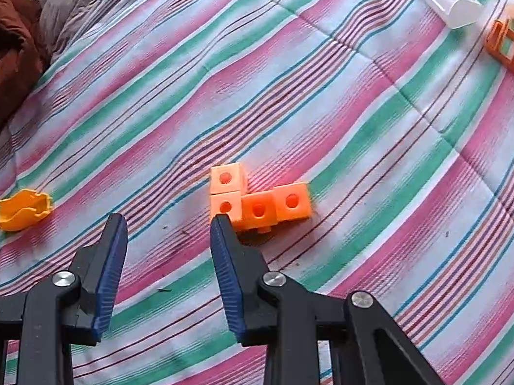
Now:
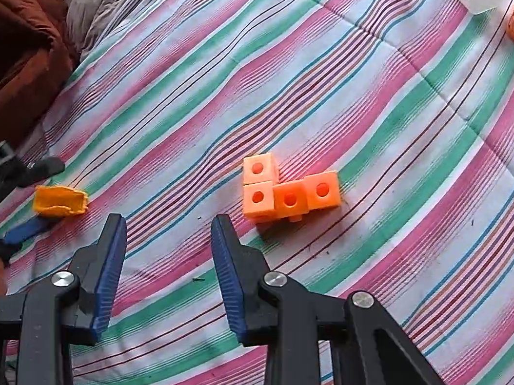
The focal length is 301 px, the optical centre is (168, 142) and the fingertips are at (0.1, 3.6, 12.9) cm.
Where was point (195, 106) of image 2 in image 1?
[163, 113]
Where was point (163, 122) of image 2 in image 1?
[130, 129]
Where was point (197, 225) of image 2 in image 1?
[163, 234]
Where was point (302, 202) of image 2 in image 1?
[271, 213]
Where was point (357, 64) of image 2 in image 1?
[331, 74]
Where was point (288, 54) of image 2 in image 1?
[260, 64]
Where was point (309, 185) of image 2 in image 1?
[279, 196]
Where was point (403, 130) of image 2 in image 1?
[376, 142]
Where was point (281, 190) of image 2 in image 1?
[250, 201]
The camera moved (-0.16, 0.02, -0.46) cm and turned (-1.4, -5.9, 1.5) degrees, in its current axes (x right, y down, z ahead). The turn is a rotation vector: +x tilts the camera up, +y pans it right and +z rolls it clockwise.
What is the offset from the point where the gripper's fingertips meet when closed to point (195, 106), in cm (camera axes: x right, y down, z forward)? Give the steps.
Match in image 1: (163, 113)
Lens distortion: small
Corrected for the turn = (163, 113) rotated by (1.4, 5.9, -1.5) degrees = (193, 105)
Disparity in x = 193 - 195 = -2 px, too small to triangulate
Estimated depth: about 25.8 cm
Right of the camera = (x - centre x) * depth / focal length = (195 - 168) * 25.8 / 301 = 2.3 cm
Down from the camera = (y - centre y) * depth / focal length = (106 - 142) * 25.8 / 301 = -3.1 cm
Offset = (right, down, depth) - fingertips = (2.3, -3.1, 25.8) - (0.1, 3.6, 12.9) = (2.2, -6.7, 12.9) cm
Would the fingertips close on that exact spot? no
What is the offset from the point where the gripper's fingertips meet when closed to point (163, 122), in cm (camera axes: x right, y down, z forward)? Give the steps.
Match in image 1: (130, 129)
Lens distortion: small
Corrected for the turn = (130, 129) rotated by (1.4, 5.9, -1.5) degrees = (161, 122)
Disparity in x = 161 - 163 = -2 px, too small to triangulate
Estimated depth: about 27.1 cm
Right of the camera = (x - centre x) * depth / focal length = (163 - 168) * 27.1 / 301 = -0.5 cm
Down from the camera = (y - centre y) * depth / focal length = (122 - 142) * 27.1 / 301 = -1.8 cm
Offset = (right, down, depth) - fingertips = (-0.5, -1.8, 27.1) - (0.1, 3.6, 12.9) = (-0.6, -5.4, 14.2) cm
Would the fingertips close on that exact spot? no
